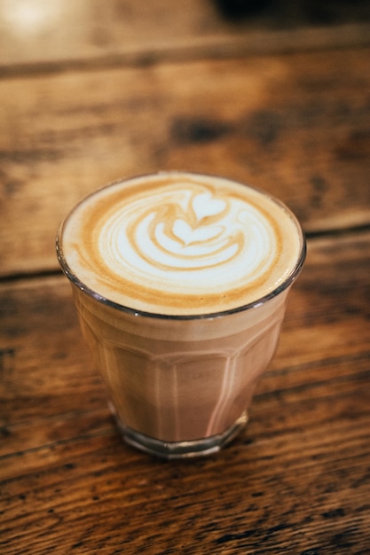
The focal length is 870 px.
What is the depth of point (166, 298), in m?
0.301
